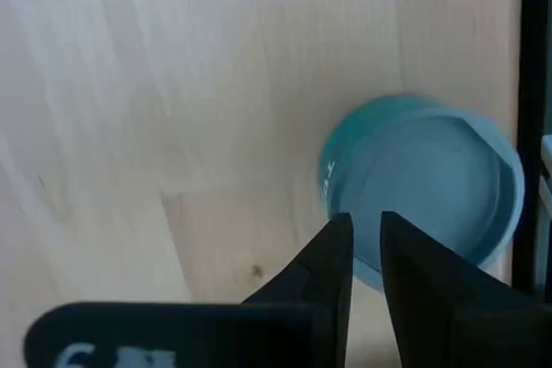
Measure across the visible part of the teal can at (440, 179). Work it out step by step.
Real size: about 6.5 cm
Edges: (326, 205), (520, 161)
Size in pixels = sqrt((520 - 326)^2 + (205 - 161)^2) = 199 px
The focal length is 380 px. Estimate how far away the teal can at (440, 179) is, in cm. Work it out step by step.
Depth = focal length * real size / size in pixels = 380 * 6.5 / 199 = 12.4 cm
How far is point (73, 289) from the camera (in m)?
0.142
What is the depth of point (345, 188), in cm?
12.6
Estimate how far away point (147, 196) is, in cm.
13.6
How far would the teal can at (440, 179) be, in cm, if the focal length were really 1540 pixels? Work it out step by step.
Depth = focal length * real size / size in pixels = 1540 * 6.5 / 199 = 50.3 cm
